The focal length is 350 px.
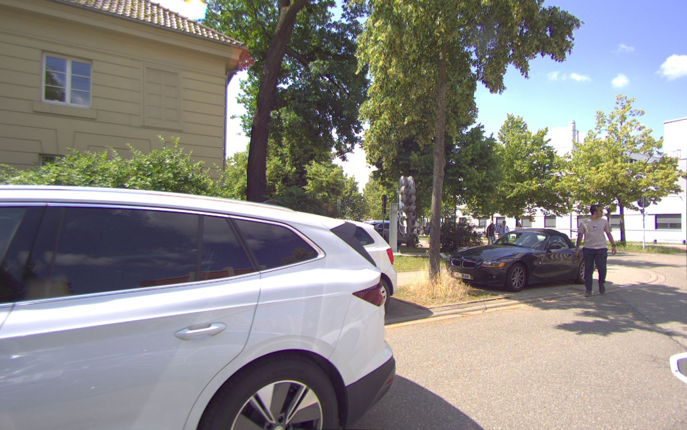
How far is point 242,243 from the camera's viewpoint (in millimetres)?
1932

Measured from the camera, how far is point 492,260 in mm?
7588

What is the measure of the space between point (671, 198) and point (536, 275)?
1498 inches

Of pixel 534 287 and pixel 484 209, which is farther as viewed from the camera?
pixel 484 209

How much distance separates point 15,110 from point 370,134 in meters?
11.2

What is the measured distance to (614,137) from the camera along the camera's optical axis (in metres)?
20.8

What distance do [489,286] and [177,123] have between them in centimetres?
1165

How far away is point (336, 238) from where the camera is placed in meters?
2.32

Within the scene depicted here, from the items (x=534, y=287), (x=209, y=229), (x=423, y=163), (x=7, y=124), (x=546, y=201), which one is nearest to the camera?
(x=209, y=229)

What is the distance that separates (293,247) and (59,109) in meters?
13.1

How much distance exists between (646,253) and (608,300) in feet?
43.0

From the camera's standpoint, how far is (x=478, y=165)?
17.4 meters

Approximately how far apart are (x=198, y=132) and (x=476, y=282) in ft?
35.9

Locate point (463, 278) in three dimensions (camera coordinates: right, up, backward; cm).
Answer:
(280, -139, -841)

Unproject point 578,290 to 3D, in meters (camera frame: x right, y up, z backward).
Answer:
(4.95, -1.48, -7.53)

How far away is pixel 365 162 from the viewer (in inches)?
284

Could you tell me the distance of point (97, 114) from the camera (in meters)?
11.7

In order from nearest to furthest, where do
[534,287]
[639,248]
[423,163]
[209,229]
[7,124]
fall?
[209,229] < [534,287] < [7,124] < [423,163] < [639,248]

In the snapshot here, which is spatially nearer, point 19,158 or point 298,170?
point 19,158

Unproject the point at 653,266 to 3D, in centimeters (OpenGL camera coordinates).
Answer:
(1011, -155, -1158)

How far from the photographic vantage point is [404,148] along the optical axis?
18092mm

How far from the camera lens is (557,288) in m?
7.46

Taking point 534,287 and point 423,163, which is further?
point 423,163
